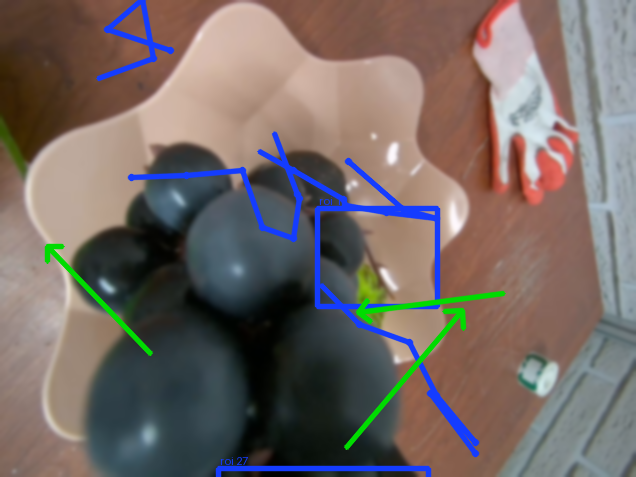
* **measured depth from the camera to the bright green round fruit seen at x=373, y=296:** 17.4 centimeters
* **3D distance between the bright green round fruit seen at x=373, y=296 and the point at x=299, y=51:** 13.6 centimeters
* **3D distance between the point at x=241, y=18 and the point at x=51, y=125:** 11.8 centimeters
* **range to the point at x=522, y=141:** 31.4 centimeters
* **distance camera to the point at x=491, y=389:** 42.5 centimeters
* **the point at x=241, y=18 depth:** 11.1 centimeters
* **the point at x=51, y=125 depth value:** 13.5 centimeters
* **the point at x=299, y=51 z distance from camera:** 13.4 centimeters
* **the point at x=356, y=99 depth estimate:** 16.6 centimeters
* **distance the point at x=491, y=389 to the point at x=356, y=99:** 45.8 centimeters
